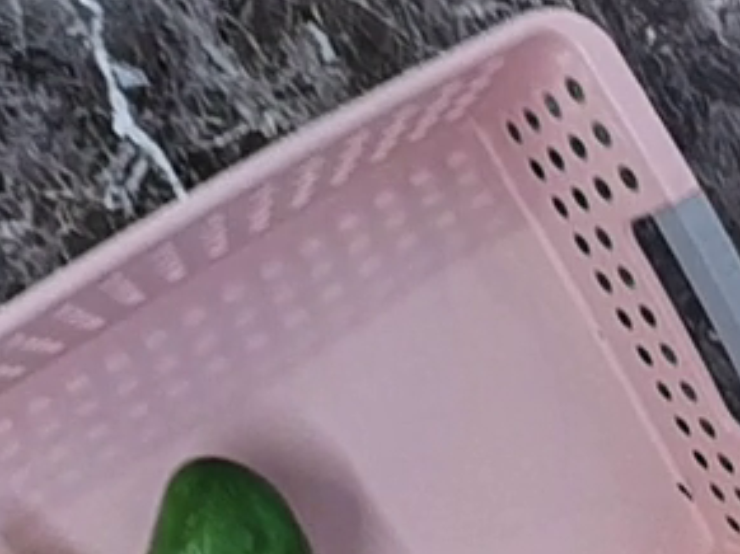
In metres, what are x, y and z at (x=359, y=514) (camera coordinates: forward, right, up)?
(0.286, -0.004, -0.080)

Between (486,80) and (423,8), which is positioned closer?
(486,80)

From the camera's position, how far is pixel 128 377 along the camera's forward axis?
0.277 m

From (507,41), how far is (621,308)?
10.8cm

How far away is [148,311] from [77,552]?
8.4cm

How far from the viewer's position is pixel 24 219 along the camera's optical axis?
27.8 cm

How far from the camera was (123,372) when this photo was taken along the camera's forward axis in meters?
0.277

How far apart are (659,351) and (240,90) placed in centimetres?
16.7

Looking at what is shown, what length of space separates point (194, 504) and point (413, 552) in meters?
0.085

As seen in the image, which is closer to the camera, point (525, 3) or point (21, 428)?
point (21, 428)

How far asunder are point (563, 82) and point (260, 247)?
0.112 m

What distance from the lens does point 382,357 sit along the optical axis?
0.957 ft

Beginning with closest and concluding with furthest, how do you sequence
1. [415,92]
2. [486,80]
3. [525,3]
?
[415,92]
[486,80]
[525,3]

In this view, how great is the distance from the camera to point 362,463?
288 mm

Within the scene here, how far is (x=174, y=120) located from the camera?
0.948 feet

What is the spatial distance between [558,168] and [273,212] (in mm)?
91

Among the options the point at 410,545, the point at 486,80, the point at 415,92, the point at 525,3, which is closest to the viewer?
the point at 415,92

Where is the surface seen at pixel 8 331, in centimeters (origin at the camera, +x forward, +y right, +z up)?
(19.7, -8.7, -1.3)

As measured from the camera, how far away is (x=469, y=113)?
0.301 metres

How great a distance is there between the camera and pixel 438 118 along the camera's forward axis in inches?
10.78

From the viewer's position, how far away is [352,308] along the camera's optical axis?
0.292 meters

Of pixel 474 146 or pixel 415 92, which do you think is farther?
pixel 474 146

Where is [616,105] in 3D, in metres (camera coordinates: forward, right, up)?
(0.227, 0.067, 0.047)
